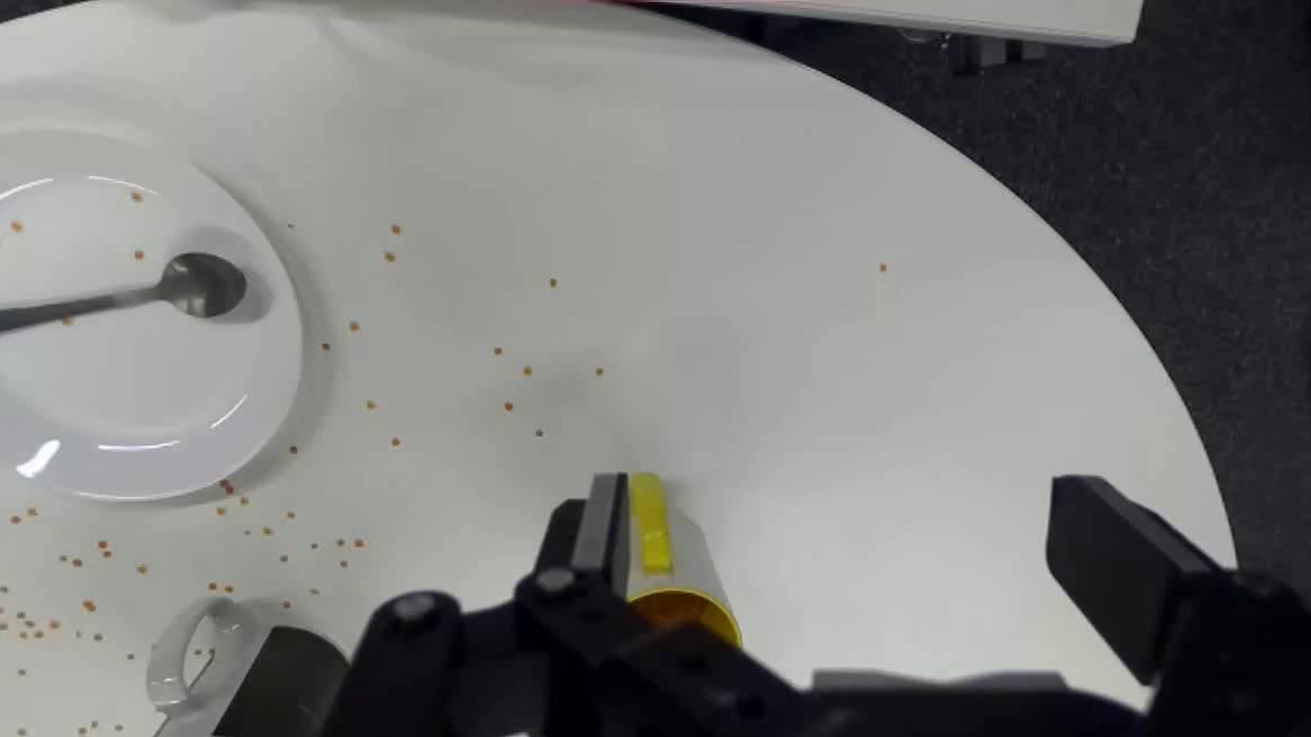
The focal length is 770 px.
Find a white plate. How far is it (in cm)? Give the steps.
Location: (135, 399)
Edge pixels: (136, 146), (136, 499)
Span in pixels = 499 − 146 = 353 px
Actual span ≈ 18.4 cm
Distance from the camera = focal length × actual span ÷ span in pixels = 770 × 18.4 ÷ 353 = 40.1 cm
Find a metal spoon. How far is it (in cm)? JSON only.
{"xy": [205, 284], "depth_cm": 38.0}
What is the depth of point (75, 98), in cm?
36.7
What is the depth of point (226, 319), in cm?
40.3
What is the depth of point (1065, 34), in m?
0.42
